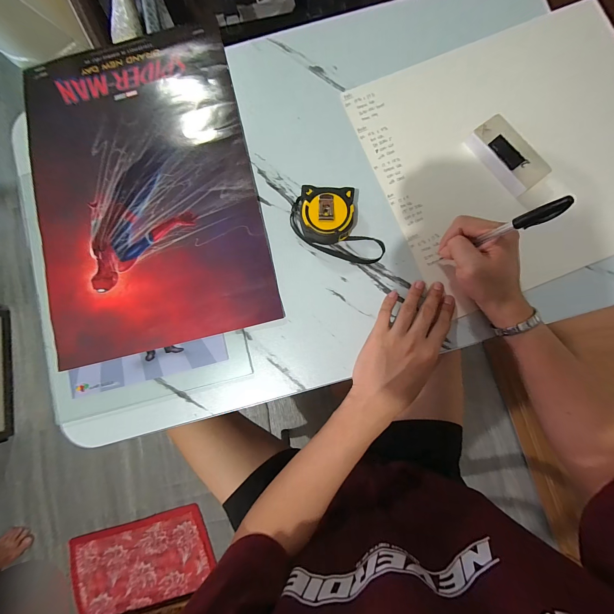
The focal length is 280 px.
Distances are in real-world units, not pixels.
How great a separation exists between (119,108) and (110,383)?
391mm

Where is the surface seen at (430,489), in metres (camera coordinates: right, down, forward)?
(0.168, 0.248, 0.374)

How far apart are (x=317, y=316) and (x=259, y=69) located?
36.4 cm

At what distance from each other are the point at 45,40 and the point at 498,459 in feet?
7.539

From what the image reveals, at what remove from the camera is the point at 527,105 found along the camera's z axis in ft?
1.229

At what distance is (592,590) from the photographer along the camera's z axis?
208mm

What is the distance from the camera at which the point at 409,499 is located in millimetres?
375

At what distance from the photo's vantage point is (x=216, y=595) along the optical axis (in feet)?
0.863

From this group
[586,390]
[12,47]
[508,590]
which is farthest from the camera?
[12,47]

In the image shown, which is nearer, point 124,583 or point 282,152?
point 282,152

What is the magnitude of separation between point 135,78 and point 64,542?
4.792 ft

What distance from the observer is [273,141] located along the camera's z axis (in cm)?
38.5

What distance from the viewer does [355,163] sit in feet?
1.236

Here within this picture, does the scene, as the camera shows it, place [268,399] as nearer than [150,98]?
Yes

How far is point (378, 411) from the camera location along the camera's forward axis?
315mm

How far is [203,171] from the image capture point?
1.246 ft

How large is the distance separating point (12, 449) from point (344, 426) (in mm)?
1416

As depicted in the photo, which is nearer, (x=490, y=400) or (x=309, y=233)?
(x=309, y=233)

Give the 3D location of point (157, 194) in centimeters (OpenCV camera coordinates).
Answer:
(-20.4, -15.4, 37.7)

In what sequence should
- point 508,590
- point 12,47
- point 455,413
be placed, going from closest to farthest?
point 508,590 < point 455,413 < point 12,47

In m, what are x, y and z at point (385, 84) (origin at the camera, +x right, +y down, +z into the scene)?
(0.110, -0.312, 0.385)

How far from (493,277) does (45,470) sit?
1.501 meters

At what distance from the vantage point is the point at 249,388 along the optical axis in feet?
1.147
